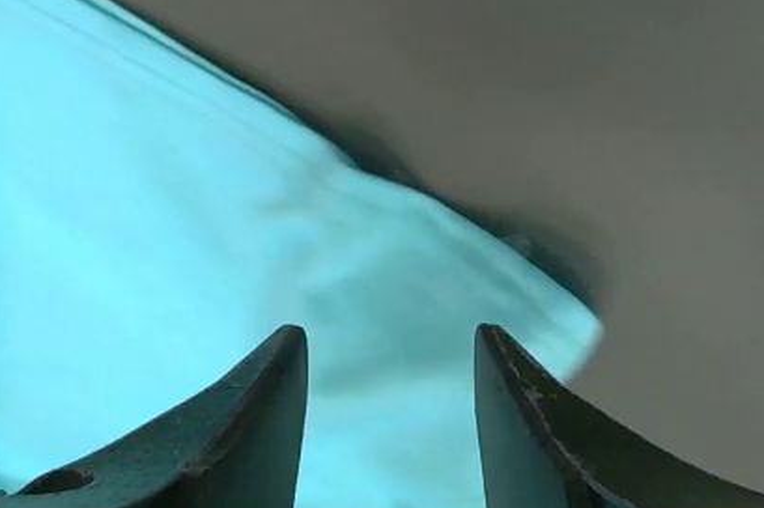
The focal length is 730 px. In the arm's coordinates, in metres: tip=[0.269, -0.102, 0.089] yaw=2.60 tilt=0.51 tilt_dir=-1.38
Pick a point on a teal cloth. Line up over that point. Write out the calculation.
Teal cloth: pixel (64, 219)
Going straight down, the gripper lands at: (488, 180)
Offset right in the image: about -0.165 m
Offset up in the image: about -0.043 m
Image right, in the arm's axes = (cos(yaw), sin(yaw)) = (cos(2.60), sin(2.60)) = (-0.857, 0.516)
Image up, in the arm's axes = (-sin(yaw), cos(yaw)) = (-0.516, -0.857)
Move = offset right * image right + offset up * image up = -0.165 * (-0.857, 0.516) + (-0.043) * (-0.516, -0.857) = (0.164, -0.048) m
Target = tip + move = (0.269, -0.102) + (0.164, -0.048) = (0.433, -0.150) m
Distance to move = sqrt(0.164^2 + (-0.048)^2) = 0.171 m
Already lined up (within 0.02 m)? 0.171 >= 0.02, so no
